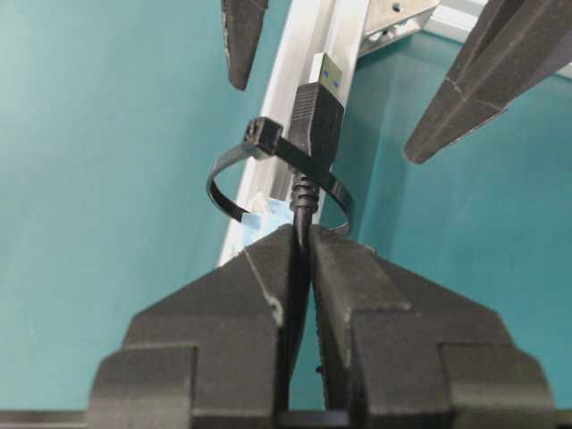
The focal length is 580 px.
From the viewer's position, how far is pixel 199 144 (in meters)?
0.23

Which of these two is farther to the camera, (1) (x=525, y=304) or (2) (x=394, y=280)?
(1) (x=525, y=304)

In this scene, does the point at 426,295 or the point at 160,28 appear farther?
the point at 160,28

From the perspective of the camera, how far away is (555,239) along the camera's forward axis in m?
0.25

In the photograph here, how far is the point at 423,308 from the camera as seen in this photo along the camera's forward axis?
0.276 ft

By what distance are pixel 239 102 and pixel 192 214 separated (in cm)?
5.3

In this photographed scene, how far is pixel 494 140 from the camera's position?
25.7 centimetres

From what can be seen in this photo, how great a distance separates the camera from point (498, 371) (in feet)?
0.23

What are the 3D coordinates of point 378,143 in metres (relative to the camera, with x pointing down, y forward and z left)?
(-0.034, 0.247, -0.041)

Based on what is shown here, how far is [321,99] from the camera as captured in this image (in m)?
0.16

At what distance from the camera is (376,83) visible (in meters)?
0.26

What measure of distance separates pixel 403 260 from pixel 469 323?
15.6cm

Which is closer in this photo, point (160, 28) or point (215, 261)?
point (215, 261)

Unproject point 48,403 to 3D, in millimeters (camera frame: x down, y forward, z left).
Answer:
(61, 196, 79)

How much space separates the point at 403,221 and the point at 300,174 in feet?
0.30

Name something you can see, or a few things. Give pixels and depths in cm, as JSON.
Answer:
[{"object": "pale-blue fitting", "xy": [269, 219], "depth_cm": 18.9}]

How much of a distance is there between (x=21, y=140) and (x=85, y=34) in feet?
0.17

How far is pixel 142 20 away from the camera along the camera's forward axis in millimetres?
244
